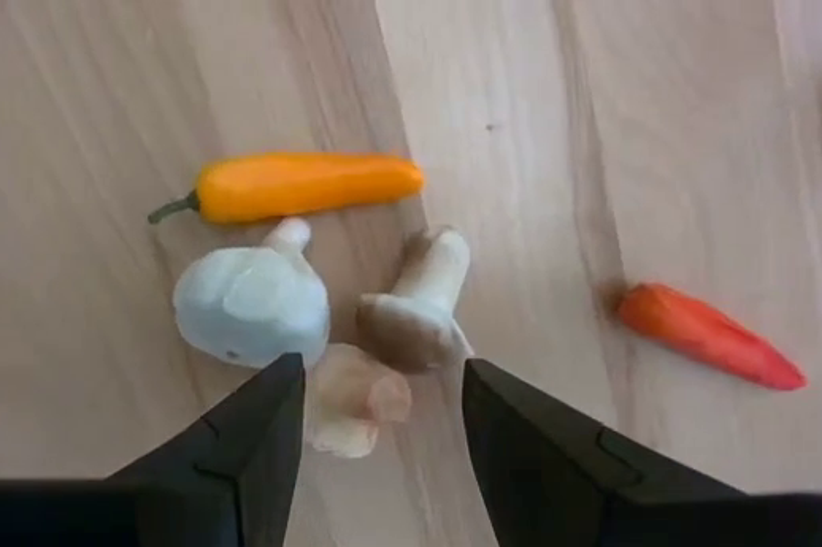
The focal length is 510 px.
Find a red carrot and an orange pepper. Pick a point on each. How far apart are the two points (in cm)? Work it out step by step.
Red carrot: at (706, 336), depth ≈ 12.5 cm
Orange pepper: at (292, 184), depth ≈ 12.4 cm
Difference in the image plane ≈ 10.8 cm
Depth difference = 12.5 - 12.4 = 0.1 cm
Straight-line distance = √(difference in the image plane² + depth difference²) = √(10.8² + 0.1²) = 10.8 cm
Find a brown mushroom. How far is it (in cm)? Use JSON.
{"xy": [416, 302], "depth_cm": 11.7}
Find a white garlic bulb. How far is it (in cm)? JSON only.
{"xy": [251, 306], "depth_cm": 10.8}
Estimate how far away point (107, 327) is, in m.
0.140
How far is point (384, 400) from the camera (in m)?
0.119
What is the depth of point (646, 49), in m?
0.126
